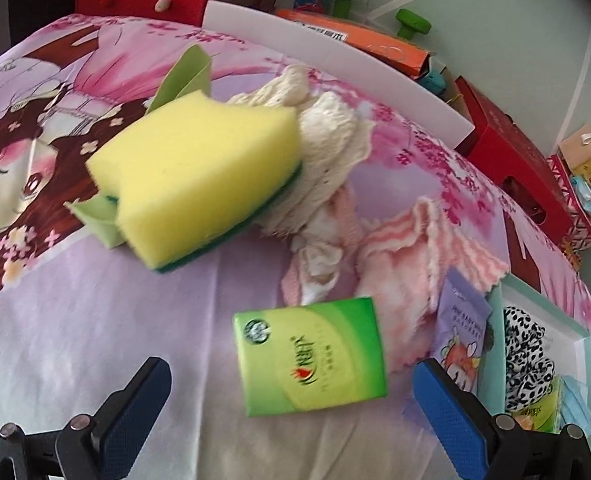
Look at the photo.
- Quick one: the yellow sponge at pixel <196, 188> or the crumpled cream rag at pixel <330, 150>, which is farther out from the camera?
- the crumpled cream rag
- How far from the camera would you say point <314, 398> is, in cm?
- 11.1 cm
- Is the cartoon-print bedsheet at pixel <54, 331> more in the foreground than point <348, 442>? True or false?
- true
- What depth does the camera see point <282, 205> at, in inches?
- 5.4 in
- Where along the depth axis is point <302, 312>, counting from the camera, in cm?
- 12.5 cm
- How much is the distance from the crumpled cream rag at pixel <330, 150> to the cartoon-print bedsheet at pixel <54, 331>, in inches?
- 6.3 in
